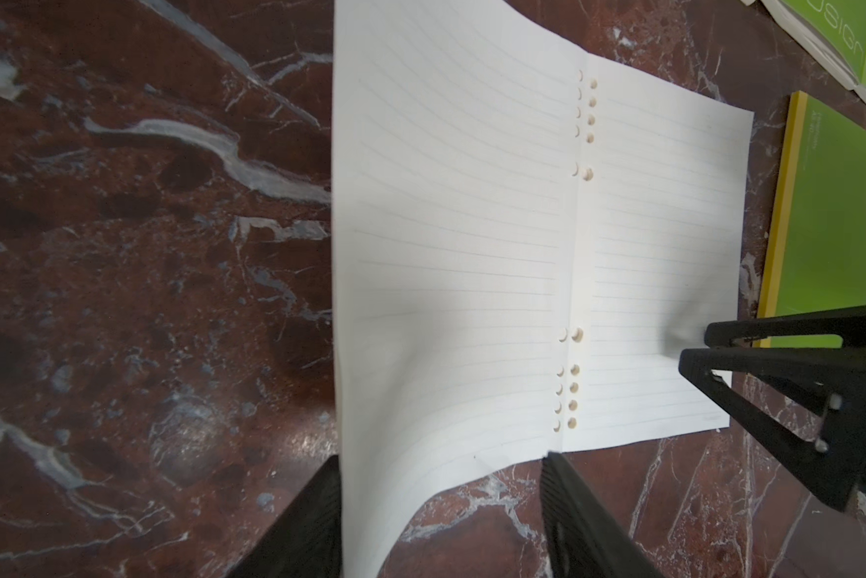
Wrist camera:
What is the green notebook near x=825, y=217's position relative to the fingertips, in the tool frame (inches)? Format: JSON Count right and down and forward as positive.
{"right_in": 12.2, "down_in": -0.4, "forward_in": 8.0}

